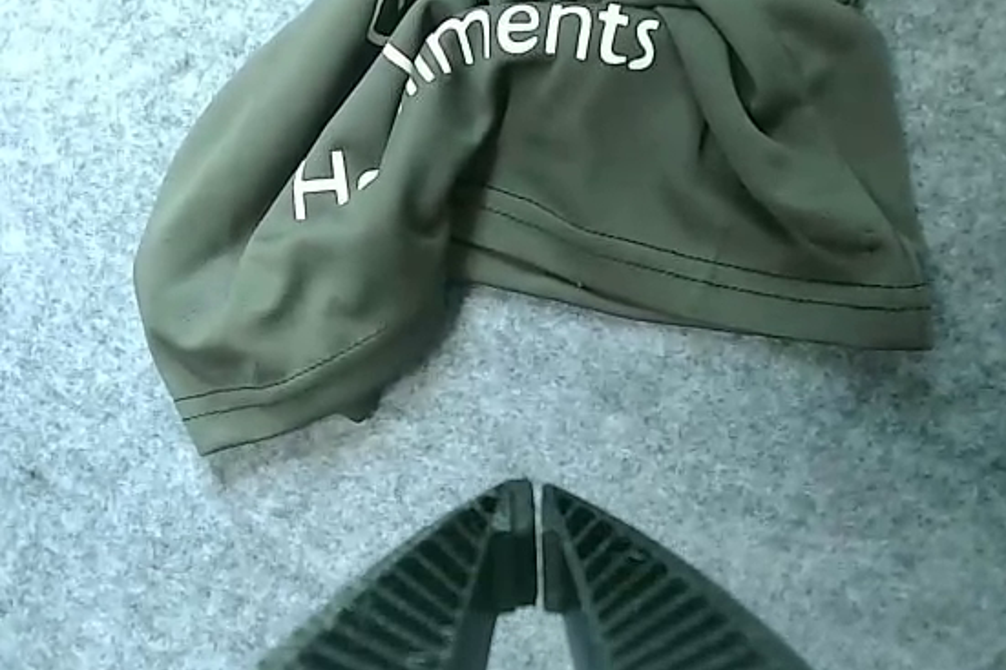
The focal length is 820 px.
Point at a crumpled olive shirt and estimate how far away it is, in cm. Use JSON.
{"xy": [603, 148], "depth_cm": 22.8}
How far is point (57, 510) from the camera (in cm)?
27.5
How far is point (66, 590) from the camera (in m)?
0.273
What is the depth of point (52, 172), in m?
0.281
